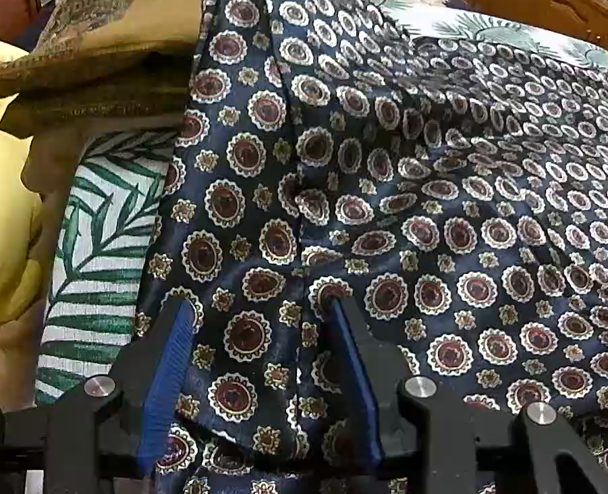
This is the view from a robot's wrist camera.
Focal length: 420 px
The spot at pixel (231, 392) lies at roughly 11.1cm from the camera.
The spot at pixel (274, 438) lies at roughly 10.6cm from the camera.
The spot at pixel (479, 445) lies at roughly 7.4cm from the camera.
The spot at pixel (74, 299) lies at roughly 12.8cm from the camera.
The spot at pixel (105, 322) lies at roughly 12.6cm from the camera.
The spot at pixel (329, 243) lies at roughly 14.6cm from the camera.
